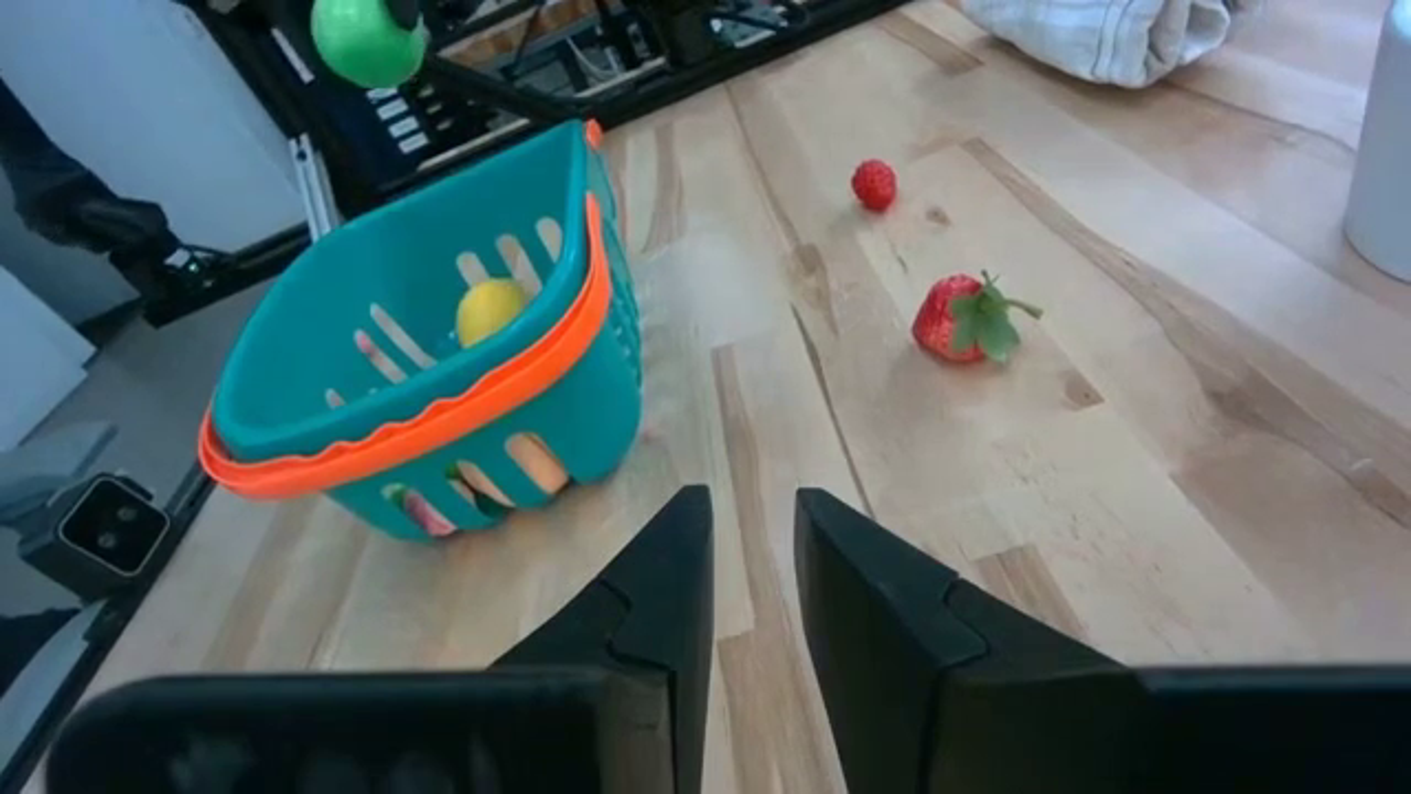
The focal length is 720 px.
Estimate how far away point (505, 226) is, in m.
0.430
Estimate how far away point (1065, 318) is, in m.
0.280
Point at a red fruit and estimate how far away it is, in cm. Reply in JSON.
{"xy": [874, 177], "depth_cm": 38.5}
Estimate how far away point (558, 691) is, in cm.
3.5
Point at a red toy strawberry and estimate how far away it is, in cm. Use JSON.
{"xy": [962, 329], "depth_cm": 26.7}
